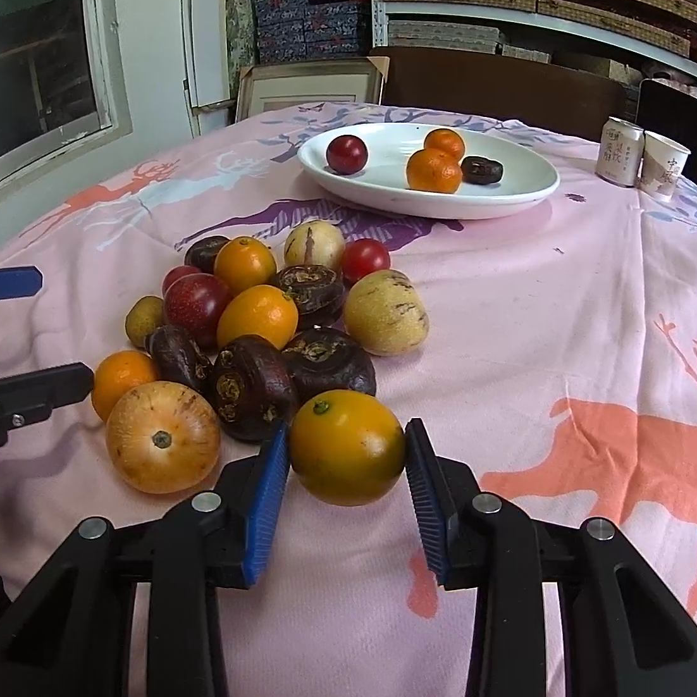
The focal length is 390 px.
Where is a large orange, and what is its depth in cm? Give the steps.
Location: (267, 312)
Opposite edges: (220, 316), (297, 317)
Apparent size = sqrt((297 - 220)^2 + (317 - 316)^2) = 77 px
Real size: about 3.6 cm
Distance = focal length * real size / apparent size = 390 * 3.6 / 77 = 18.2 cm
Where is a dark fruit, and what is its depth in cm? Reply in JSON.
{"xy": [252, 392], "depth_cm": 13.9}
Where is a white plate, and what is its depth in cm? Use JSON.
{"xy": [530, 178], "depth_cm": 33.6}
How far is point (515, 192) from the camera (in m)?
0.33
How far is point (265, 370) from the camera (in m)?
0.14
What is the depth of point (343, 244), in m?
0.23
